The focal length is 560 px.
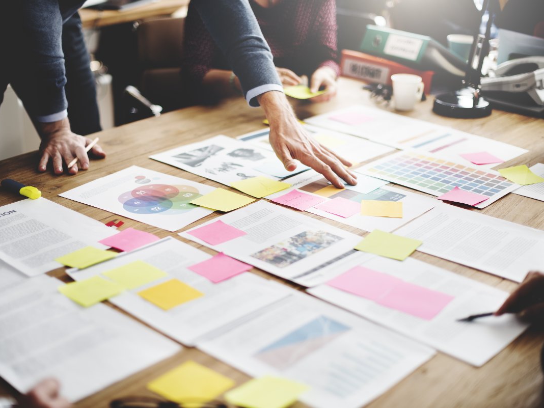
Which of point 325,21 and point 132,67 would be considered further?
point 132,67

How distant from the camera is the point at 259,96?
158cm

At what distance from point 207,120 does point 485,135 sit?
2.86 ft

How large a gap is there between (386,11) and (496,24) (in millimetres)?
1472

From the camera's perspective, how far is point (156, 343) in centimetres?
82

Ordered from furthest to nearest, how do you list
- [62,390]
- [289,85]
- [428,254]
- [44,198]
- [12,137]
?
[12,137] → [289,85] → [44,198] → [428,254] → [62,390]

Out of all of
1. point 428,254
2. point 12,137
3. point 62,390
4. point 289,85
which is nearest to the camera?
point 62,390

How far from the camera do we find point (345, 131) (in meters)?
1.75

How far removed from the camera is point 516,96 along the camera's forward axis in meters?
1.96

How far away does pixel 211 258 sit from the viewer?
3.44 feet

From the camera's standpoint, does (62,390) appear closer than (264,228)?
Yes

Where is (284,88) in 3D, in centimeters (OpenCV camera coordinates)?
(4, -42, 203)

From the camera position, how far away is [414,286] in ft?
3.19

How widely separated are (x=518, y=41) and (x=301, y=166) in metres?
1.11

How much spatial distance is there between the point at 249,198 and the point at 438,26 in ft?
5.67

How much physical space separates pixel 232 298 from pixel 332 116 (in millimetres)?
1077

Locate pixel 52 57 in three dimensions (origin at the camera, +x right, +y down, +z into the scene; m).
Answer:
(-0.61, -0.40, 1.53)

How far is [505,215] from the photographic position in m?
1.24

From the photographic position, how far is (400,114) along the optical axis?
1.92 m

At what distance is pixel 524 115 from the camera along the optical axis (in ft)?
6.28

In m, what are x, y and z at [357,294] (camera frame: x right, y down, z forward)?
(0.14, 0.15, 0.95)

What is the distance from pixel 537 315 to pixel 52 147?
1.23 m

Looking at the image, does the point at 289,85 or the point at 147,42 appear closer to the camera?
the point at 289,85
